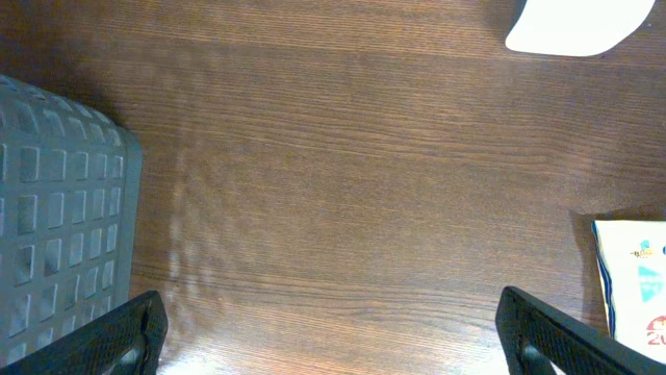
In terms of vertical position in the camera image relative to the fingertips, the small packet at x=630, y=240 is further up.
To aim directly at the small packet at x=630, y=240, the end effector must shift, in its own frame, down.
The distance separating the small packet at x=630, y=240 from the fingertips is 33.1 cm.
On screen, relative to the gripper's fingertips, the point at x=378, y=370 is lower.
